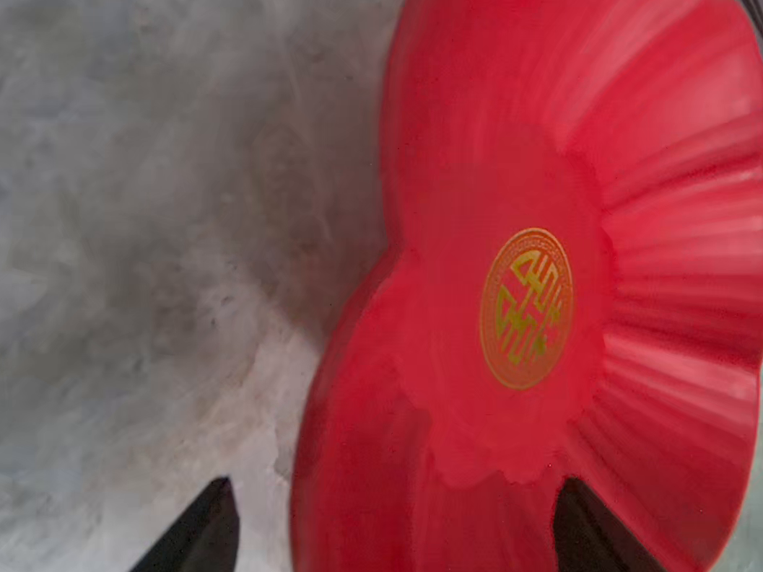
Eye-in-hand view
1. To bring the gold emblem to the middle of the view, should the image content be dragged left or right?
left
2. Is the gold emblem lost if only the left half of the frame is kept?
yes
